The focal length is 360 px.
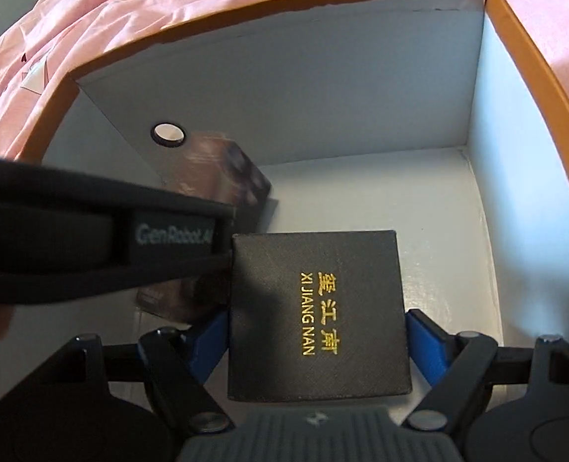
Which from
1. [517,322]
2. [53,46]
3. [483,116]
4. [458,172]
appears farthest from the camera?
[53,46]

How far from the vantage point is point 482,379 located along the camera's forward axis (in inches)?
2.69

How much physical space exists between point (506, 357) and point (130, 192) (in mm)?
92

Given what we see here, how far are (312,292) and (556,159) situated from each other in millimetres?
95

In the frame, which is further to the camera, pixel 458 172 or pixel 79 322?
pixel 458 172

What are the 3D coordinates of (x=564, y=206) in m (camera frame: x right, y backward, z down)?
(0.080, -0.085, -0.007)

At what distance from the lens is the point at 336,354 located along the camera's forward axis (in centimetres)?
12.6

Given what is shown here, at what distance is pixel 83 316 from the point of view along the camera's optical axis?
176 mm

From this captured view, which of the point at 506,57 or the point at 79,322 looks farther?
the point at 79,322

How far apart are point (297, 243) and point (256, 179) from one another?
63 mm

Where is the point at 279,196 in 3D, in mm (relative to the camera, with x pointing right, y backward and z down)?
(-3, -229, -21)

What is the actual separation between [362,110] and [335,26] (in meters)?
0.055

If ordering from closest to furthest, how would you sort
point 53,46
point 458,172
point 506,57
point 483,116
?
point 506,57 < point 483,116 < point 458,172 < point 53,46

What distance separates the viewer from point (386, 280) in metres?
0.136

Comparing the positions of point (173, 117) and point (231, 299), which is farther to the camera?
point (173, 117)

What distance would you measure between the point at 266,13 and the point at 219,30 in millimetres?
24

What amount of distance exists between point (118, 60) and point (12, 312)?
0.437 ft

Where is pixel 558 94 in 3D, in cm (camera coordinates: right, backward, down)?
(7.7, -7.9, -3.9)

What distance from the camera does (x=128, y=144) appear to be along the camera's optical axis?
22.5cm

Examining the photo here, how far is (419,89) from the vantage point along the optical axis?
175 mm

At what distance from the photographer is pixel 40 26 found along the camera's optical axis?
0.464 metres

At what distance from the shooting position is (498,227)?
6.32 inches

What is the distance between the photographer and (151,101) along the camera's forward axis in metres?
0.195
